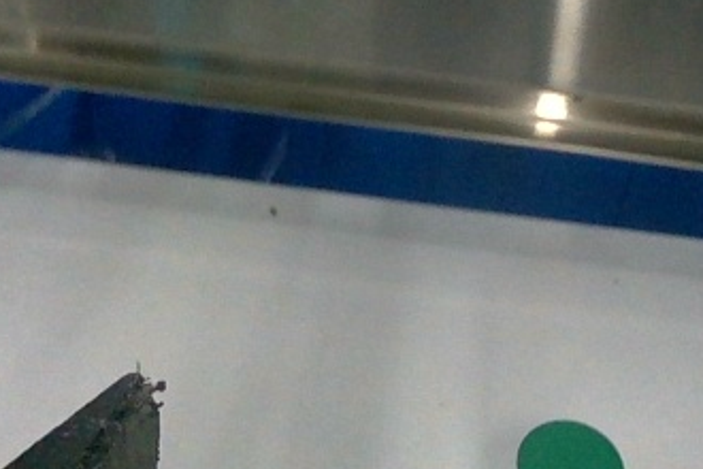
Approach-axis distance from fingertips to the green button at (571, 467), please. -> 13.9 centimetres
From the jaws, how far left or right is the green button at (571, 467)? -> right: 3.8 centimetres
